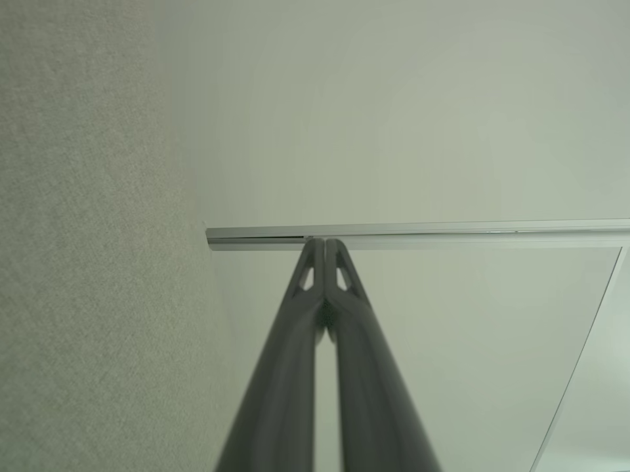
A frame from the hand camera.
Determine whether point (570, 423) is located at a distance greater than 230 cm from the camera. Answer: No
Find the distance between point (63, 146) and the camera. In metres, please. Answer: ~0.195 m
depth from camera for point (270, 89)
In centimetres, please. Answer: ~62.7 cm
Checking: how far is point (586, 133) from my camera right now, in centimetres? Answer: ~62.7 cm
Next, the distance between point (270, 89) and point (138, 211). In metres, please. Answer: ~0.450 m
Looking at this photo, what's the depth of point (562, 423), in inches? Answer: ~39.1 in
